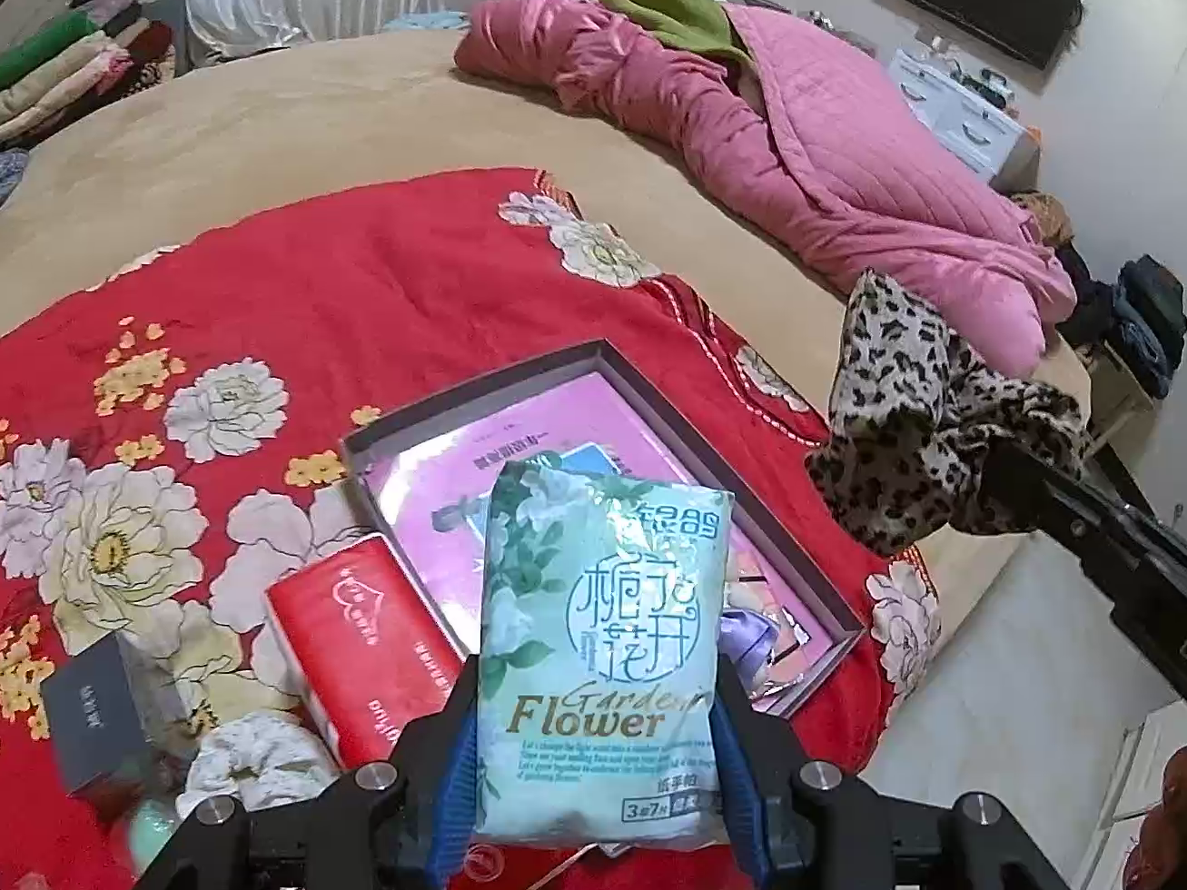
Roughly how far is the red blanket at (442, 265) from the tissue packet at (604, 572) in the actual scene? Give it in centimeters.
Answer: 47.0 centimeters.
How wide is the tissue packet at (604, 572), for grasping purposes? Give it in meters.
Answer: 0.043 meters.
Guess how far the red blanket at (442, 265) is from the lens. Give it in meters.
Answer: 0.469 meters.
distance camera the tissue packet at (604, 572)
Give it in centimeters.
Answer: 10.2 centimeters.
